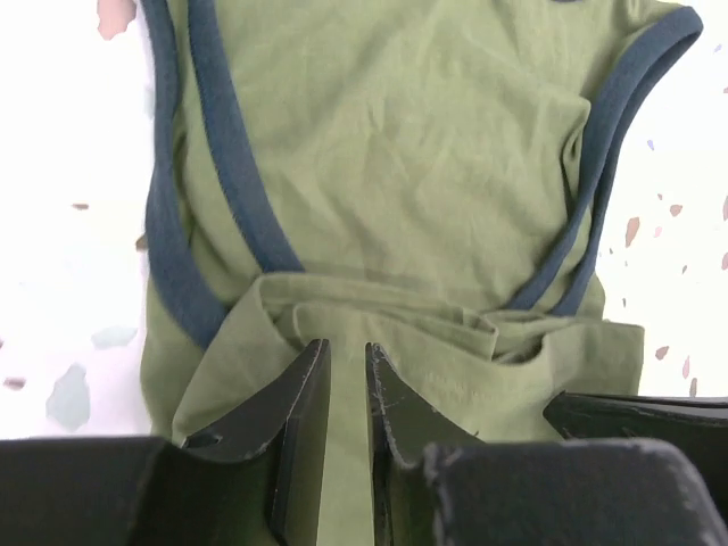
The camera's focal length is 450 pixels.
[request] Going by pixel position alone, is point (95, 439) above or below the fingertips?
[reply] In the camera image, point (95, 439) is below the fingertips.
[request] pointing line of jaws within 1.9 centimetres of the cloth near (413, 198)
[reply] no
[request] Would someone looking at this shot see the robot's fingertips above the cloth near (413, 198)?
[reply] No.
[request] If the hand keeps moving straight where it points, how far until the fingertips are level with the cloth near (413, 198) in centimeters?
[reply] Estimated 8.8 centimetres.
